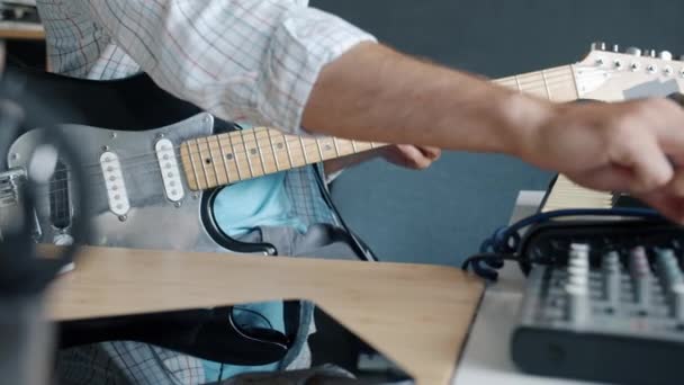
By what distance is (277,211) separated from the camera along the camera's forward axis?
0.98 metres

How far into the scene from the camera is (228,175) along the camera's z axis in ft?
3.12

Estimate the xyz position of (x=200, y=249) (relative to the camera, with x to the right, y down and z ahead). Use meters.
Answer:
(-0.15, 0.06, 0.89)

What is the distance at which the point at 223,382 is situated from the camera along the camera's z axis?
73 cm

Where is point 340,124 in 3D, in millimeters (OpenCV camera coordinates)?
(-1, -41, 496)

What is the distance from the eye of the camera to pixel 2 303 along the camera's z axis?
0.24 m

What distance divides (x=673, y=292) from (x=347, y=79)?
0.70 ft

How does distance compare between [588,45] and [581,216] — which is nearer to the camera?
[581,216]

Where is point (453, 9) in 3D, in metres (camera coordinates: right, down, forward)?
(0.23, -0.37, 1.69)

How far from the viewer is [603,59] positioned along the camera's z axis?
1016 mm

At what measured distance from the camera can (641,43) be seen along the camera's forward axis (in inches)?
61.9

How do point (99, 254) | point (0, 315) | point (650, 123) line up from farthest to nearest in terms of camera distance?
point (99, 254) > point (650, 123) > point (0, 315)

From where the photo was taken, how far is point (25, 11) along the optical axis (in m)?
2.08

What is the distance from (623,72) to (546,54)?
2.10ft

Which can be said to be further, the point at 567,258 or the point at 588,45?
the point at 588,45

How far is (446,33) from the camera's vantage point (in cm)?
170

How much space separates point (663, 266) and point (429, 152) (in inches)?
20.7

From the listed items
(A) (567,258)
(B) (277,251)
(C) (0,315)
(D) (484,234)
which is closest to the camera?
(C) (0,315)

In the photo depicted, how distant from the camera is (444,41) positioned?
1.71 meters

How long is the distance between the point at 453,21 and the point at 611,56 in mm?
711

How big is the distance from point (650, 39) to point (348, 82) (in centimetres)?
125

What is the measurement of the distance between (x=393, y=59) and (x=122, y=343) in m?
0.44
